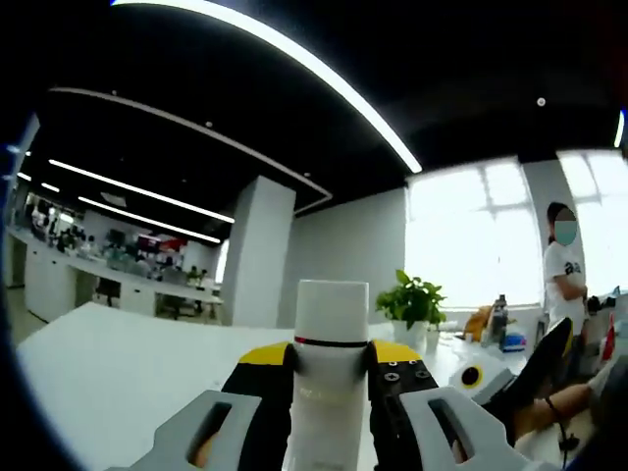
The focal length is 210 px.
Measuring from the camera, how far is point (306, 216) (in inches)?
166.89

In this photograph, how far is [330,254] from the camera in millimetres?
3473

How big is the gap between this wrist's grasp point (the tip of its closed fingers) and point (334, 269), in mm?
3209

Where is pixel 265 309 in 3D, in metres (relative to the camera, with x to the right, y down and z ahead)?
(-0.835, 0.872, 2.800)

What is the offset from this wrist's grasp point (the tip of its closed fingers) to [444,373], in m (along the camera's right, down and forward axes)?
(0.363, 0.325, 0.341)

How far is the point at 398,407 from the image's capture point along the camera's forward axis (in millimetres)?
52

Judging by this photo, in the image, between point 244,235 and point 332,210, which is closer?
point 244,235

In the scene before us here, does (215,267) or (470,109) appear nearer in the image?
(470,109)

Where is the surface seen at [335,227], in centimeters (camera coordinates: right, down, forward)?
(19.0, -36.4, 356.5)

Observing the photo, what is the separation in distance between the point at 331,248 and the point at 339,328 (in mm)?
3388

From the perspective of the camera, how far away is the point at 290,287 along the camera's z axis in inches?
157.05

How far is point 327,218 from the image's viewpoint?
3.774 metres

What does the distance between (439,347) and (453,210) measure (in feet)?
6.535

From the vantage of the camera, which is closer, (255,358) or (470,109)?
(255,358)

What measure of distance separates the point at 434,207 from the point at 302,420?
9.152 feet

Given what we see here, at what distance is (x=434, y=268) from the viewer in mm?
2239

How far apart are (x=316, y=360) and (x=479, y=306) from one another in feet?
7.957

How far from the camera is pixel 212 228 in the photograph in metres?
5.059

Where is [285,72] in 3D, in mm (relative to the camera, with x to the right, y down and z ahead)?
(-378, -1707, 1449)

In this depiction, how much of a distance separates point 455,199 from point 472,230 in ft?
1.501

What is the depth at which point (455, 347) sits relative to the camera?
765mm

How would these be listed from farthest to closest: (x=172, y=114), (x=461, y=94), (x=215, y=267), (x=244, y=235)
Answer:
(x=215, y=267)
(x=244, y=235)
(x=172, y=114)
(x=461, y=94)

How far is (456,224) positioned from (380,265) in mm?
1158

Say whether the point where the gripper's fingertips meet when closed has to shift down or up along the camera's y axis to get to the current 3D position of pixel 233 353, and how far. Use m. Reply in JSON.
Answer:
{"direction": "down", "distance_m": 0.271}

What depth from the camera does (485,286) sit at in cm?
174.7

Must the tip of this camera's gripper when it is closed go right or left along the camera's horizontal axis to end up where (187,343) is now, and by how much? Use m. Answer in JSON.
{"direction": "left", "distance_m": 0.423}

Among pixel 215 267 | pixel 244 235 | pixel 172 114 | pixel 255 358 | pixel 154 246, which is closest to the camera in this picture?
pixel 255 358
